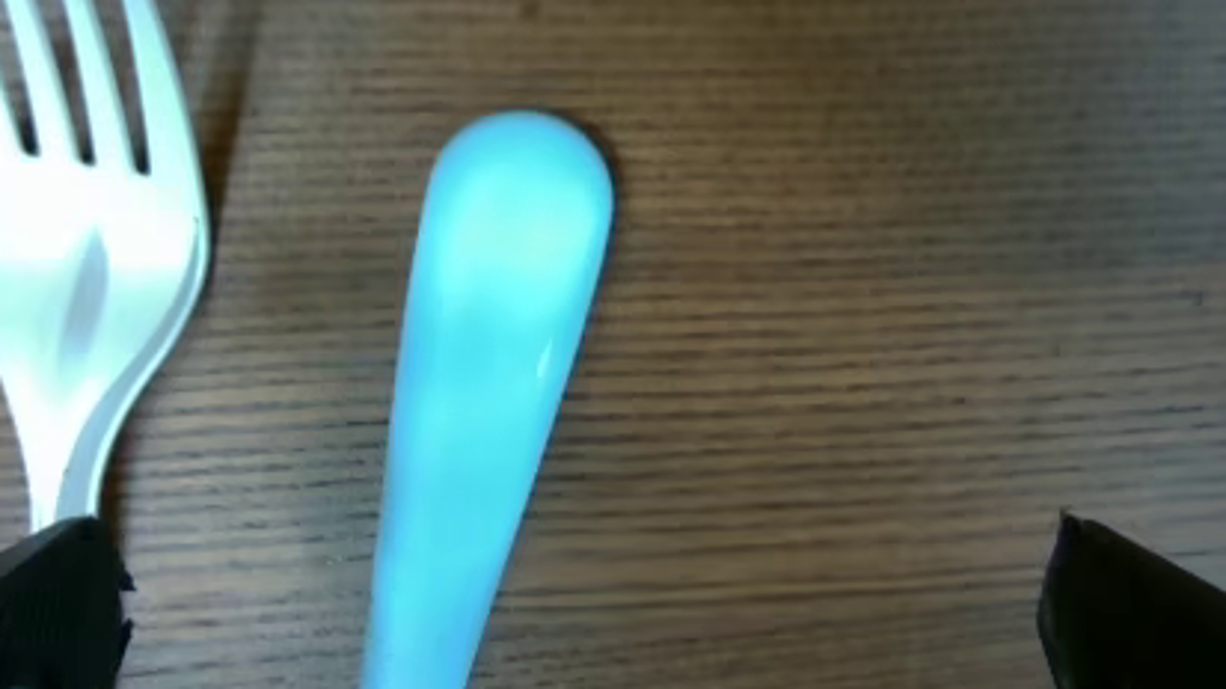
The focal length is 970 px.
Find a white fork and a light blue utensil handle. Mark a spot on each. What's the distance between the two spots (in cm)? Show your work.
White fork: pixel (93, 227), depth ~ 11.9 cm
Light blue utensil handle: pixel (515, 218), depth ~ 11.7 cm
Difference in the image plane ~ 5.3 cm
Depth difference = 11.9 - 11.7 = 0.2 cm
Total distance = sqrt(difference in the image plane**2 + depth difference**2) = sqrt(5.3**2 + 0.2**2) = 5.3 cm
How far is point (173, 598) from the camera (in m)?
0.136
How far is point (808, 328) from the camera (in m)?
0.130
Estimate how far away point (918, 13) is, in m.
0.120
